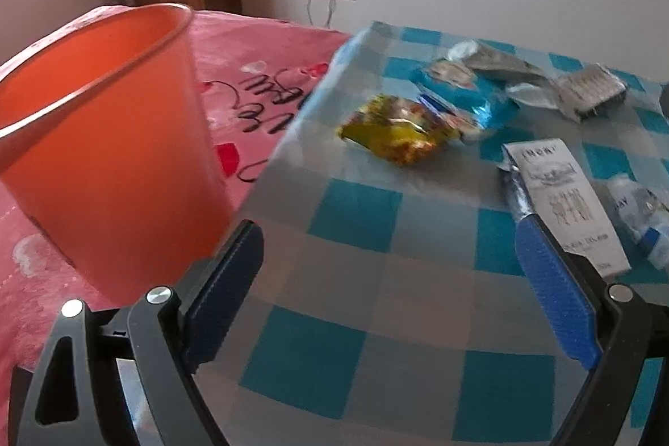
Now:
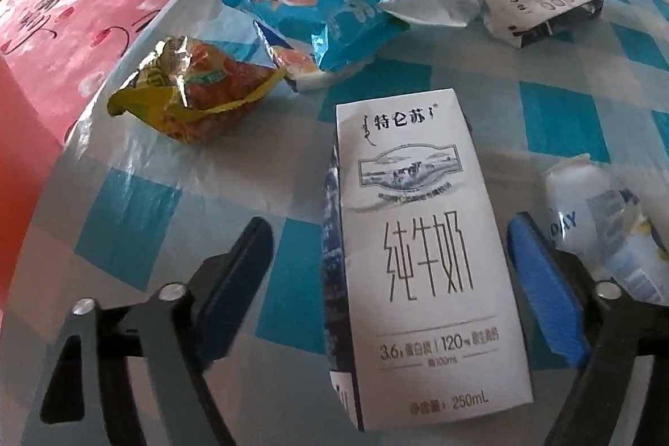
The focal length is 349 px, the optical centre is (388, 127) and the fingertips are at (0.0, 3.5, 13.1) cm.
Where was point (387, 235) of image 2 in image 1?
[550, 199]
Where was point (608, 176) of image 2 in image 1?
[640, 185]
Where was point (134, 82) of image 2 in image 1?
[359, 120]
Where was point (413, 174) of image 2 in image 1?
[553, 174]
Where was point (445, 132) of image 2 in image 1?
[563, 157]
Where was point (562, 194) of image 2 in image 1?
[617, 190]
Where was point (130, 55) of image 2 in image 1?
[319, 104]
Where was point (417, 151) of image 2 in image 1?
[552, 165]
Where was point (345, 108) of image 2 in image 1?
[509, 146]
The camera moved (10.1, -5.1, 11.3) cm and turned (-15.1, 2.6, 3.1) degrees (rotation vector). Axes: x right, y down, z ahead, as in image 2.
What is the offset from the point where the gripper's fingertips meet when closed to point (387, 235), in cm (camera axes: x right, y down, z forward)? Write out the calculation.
In image 1: (550, 199)
Lens distortion: too large to triangulate
Depth ≈ 11.1 cm
Right of the camera = (x − centre x) × depth ÷ focal length = (387 − 388) × 11.1 ÷ 349 = 0.0 cm
Down from the camera = (y − centre y) × depth ÷ focal length = (235 − 127) × 11.1 ÷ 349 = 3.4 cm
From the fingertips = (right, down, depth) − fingertips = (0.0, 3.4, 11.1) − (0.0, 3.5, 13.1) = (0.0, -0.1, -2.0) cm
Between the fingers? yes
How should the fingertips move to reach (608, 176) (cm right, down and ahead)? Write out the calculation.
In image 1: (640, 185)
Lens distortion: too large to triangulate
Depth ≈ 14.1 cm
Right of the camera ≈ 10.5 cm
Down from the camera ≈ 2.4 cm
From the fingertips = (right, down, depth) − fingertips = (10.5, 2.4, 14.1) − (0.0, 3.5, 13.1) = (10.5, -1.1, 1.0) cm
Between the fingers? no
